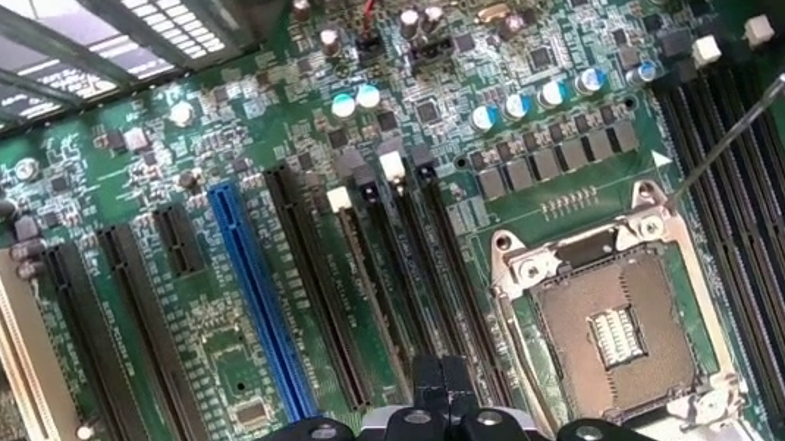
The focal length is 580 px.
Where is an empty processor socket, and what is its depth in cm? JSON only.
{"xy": [618, 328], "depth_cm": 21.2}
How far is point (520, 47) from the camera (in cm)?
21.2
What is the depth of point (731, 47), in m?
0.194
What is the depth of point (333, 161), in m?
0.209
